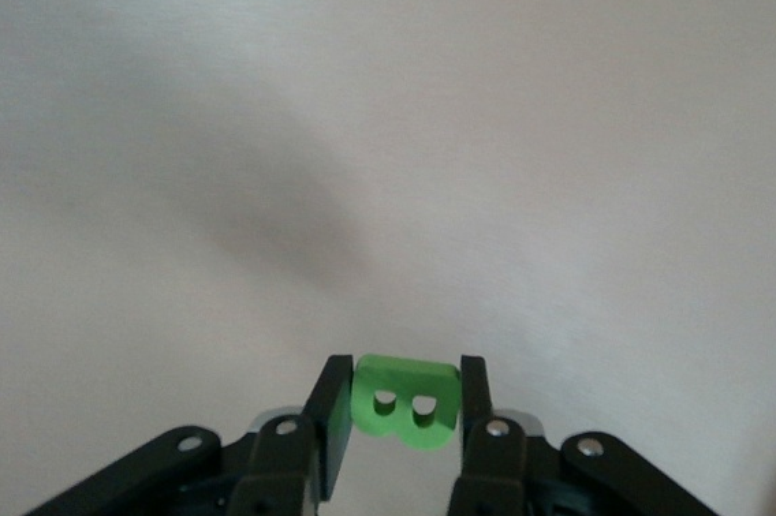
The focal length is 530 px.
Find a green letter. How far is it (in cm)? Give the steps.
Location: (405, 402)
Edges: (400, 438), (410, 360)
Span in pixels = sqrt((410 - 400)^2 + (438 - 360)^2) = 79 px
Physical span: about 2.3 cm
Depth = focal length * physical span / span in pixels = 530 * 2.3 / 79 = 15.4 cm
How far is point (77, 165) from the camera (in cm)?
20.4
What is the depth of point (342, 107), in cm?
22.0
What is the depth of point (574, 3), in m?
0.233
